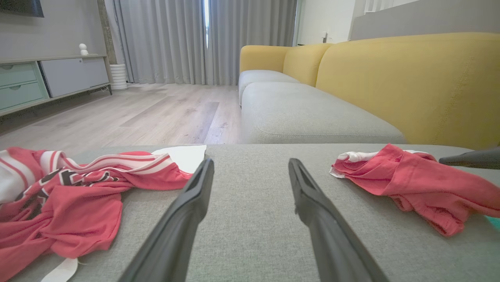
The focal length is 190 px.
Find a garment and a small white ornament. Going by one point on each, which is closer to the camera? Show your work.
Garment: at (433, 189), depth ≈ 20.8 cm
Small white ornament: at (84, 48), depth ≈ 221.6 cm
Compare the depths: 20.8 < 221.6
Answer: garment
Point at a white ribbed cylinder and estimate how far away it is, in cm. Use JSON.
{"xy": [118, 71], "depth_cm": 267.4}
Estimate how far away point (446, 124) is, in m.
0.594
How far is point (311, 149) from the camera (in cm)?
41.5
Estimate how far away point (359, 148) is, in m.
0.428
